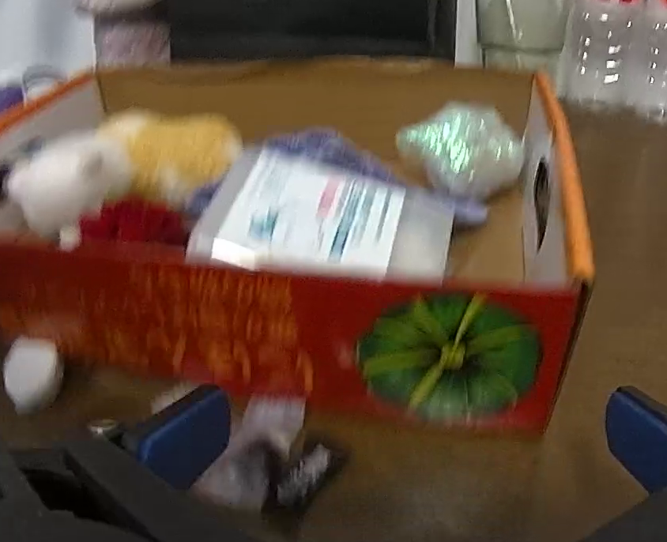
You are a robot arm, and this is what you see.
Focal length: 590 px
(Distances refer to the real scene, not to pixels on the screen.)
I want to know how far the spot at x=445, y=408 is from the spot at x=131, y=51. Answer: Estimated: 520 mm.
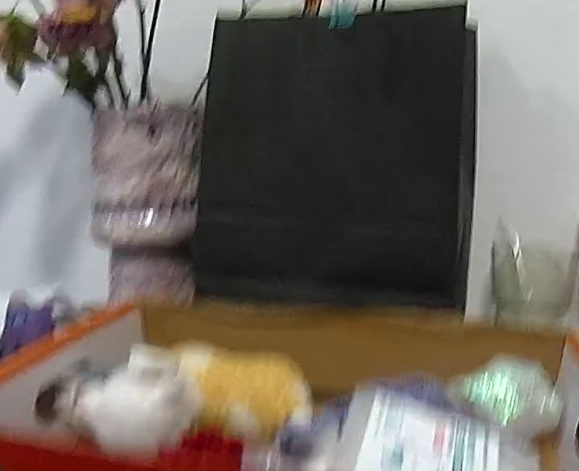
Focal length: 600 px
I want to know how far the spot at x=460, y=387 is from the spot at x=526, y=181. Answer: Estimated: 298 mm.
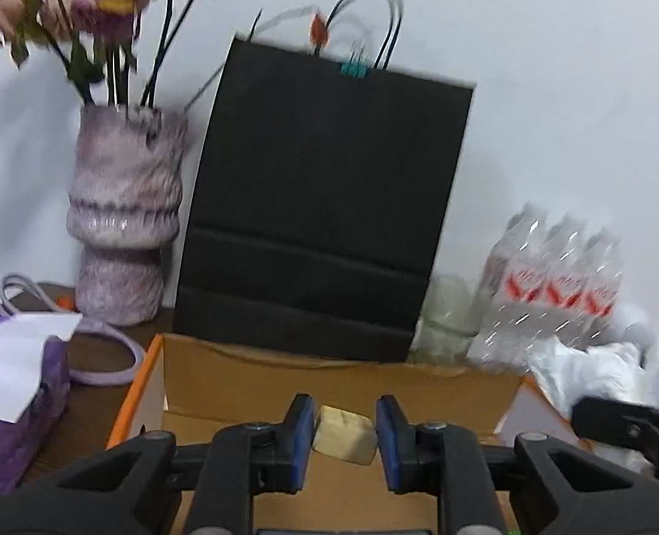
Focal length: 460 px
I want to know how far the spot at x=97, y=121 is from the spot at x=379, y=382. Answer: Estimated: 370 mm.
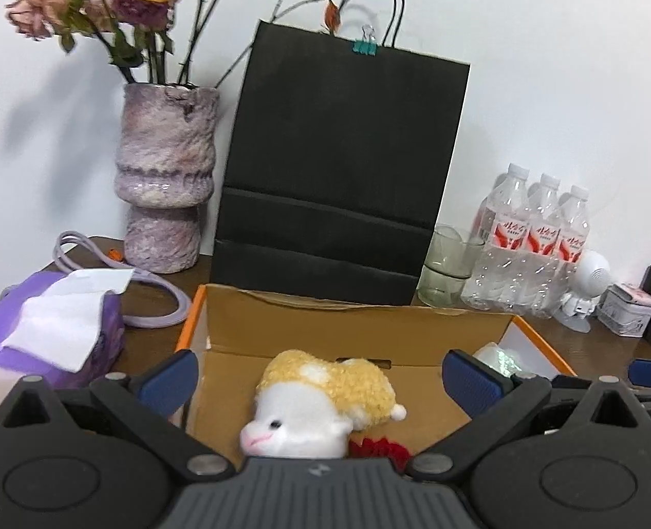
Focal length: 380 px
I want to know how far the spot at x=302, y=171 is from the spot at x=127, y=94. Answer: Estimated: 233 mm.
